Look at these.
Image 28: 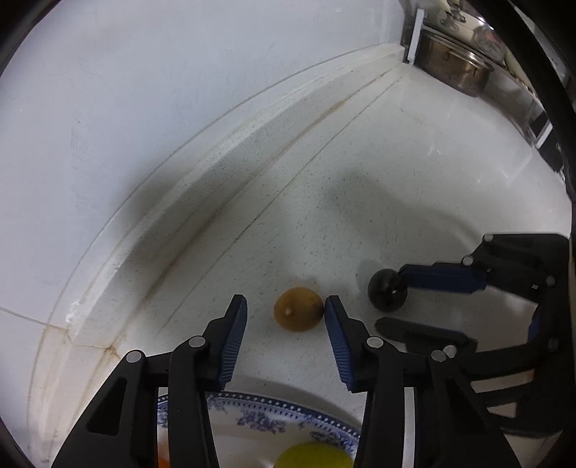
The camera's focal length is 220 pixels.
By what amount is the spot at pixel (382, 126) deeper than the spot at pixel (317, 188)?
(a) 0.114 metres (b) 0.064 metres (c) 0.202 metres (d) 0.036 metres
(d)
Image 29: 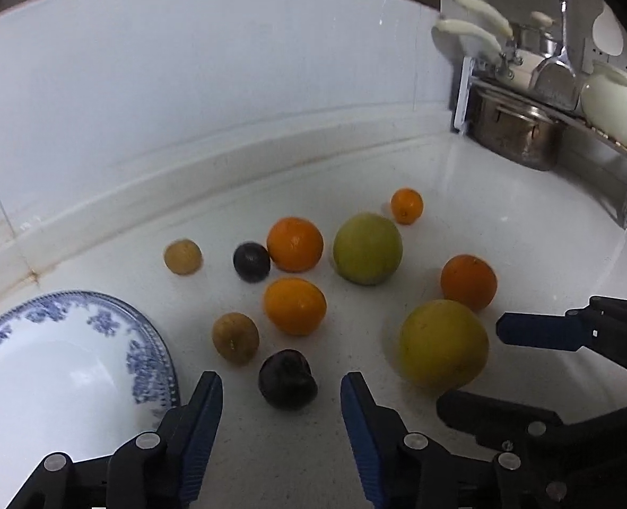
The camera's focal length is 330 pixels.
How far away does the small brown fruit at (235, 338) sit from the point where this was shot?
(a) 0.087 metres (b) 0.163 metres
(b)
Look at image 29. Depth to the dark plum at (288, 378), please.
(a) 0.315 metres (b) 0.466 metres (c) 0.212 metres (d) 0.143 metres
(d)
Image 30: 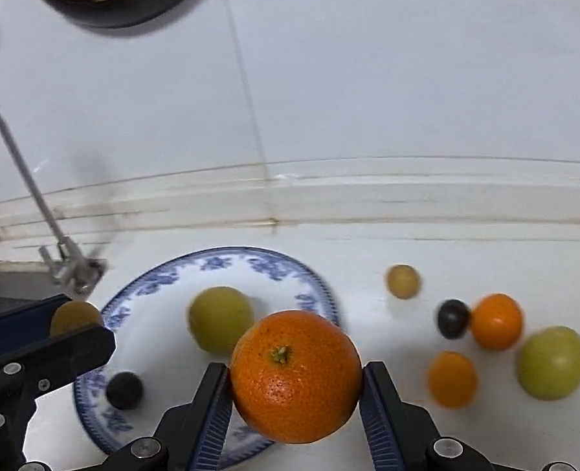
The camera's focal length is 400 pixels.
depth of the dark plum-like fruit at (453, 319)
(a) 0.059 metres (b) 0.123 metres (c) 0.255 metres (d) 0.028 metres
(c)
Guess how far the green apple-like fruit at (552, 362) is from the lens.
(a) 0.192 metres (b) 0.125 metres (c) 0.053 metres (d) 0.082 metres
(a)
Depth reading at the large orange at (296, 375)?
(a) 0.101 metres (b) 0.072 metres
(a)
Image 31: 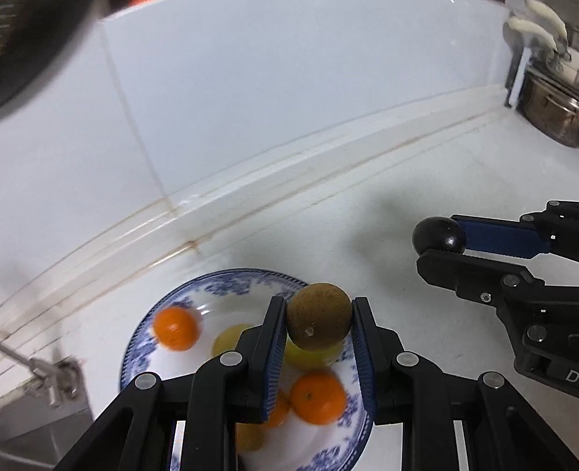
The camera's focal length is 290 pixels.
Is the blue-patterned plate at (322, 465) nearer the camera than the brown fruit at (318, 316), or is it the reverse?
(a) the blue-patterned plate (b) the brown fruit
(b)
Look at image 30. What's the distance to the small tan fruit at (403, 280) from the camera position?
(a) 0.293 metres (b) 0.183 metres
(a)
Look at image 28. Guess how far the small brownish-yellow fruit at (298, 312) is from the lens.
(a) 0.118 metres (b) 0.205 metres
(a)
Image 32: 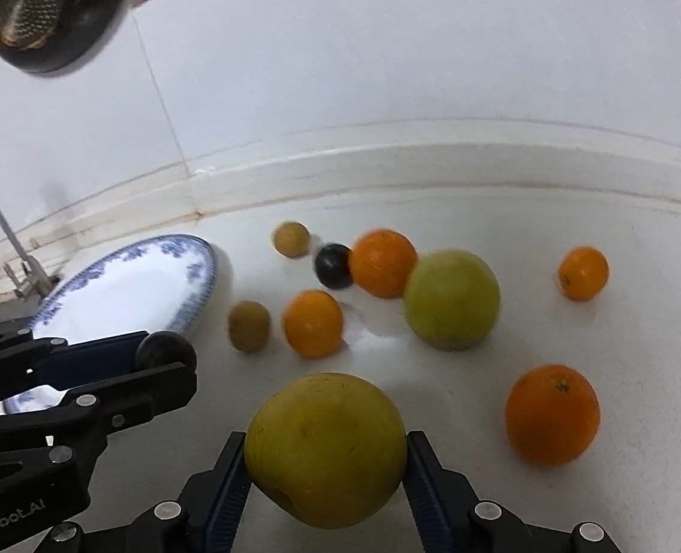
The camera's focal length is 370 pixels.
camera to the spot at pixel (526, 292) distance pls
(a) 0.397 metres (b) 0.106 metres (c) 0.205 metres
(c)
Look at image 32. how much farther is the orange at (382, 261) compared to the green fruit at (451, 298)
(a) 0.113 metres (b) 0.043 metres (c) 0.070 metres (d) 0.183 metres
(b)
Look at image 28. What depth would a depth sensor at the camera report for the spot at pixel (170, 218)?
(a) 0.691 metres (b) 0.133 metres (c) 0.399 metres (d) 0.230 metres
(b)
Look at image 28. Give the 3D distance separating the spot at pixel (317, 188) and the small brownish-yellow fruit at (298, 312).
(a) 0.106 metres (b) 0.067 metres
(a)
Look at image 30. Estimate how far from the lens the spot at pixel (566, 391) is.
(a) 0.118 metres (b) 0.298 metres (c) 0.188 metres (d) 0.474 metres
(c)
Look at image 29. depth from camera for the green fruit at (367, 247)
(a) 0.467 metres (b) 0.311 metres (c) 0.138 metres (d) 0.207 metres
(d)
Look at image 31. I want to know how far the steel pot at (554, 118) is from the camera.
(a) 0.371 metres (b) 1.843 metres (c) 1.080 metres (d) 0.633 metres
(a)
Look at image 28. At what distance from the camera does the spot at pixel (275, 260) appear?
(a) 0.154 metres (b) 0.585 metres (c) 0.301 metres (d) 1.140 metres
(a)
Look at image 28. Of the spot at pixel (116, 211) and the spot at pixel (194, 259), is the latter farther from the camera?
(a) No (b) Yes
(b)
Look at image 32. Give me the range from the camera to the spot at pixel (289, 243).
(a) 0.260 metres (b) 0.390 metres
(a)
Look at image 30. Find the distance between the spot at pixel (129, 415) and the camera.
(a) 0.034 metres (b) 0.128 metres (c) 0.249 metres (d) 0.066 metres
(c)
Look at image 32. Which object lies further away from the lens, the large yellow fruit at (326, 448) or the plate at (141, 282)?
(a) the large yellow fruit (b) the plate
(b)
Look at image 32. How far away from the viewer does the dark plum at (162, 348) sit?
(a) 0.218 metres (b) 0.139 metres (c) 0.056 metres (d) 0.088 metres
(b)
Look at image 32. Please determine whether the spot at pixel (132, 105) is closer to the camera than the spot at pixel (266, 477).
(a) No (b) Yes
(a)
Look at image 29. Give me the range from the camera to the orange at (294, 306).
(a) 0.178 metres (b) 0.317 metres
(a)
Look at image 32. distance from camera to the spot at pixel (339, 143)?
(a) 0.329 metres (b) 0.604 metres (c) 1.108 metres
(a)
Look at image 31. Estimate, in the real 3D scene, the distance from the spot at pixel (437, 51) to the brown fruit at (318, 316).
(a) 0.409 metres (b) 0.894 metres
(a)
